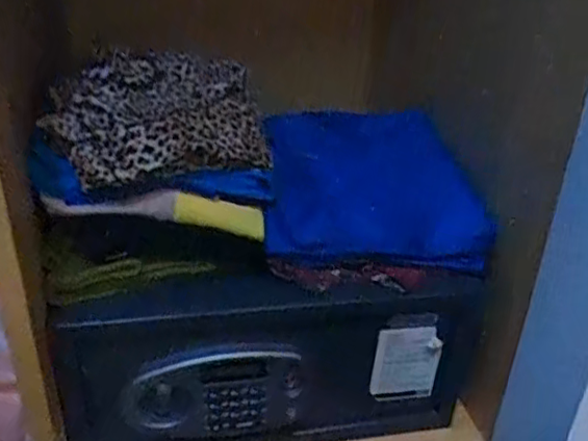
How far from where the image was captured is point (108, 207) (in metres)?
0.543

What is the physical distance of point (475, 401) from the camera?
2.228ft

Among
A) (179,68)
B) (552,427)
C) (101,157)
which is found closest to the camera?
(101,157)

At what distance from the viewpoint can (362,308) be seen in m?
0.610

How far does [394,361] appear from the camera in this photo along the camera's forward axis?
651 millimetres

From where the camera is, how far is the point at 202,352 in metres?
0.595

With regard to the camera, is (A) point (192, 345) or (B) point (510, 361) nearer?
(A) point (192, 345)

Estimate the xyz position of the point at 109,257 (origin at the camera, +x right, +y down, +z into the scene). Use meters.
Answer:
(-0.157, 0.031, 0.567)

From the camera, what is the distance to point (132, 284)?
57.4 centimetres

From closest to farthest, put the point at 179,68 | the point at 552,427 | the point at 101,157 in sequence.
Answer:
1. the point at 101,157
2. the point at 179,68
3. the point at 552,427

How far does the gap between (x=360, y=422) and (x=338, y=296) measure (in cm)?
15.7

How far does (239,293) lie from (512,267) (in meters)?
0.254

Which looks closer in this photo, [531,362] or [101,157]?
[101,157]

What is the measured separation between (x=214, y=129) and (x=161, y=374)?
0.224 meters

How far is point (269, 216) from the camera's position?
1.965ft

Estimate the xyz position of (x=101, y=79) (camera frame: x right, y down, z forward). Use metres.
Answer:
(-0.158, -0.116, 0.548)

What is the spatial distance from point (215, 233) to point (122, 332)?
117mm

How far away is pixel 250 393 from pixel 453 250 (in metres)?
0.232

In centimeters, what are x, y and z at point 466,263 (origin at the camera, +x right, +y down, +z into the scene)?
(16.2, 4.0, 62.4)

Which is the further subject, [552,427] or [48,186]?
[552,427]

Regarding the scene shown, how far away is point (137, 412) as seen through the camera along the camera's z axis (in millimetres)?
606

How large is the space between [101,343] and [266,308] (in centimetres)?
14.6

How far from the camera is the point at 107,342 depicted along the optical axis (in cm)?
57.6
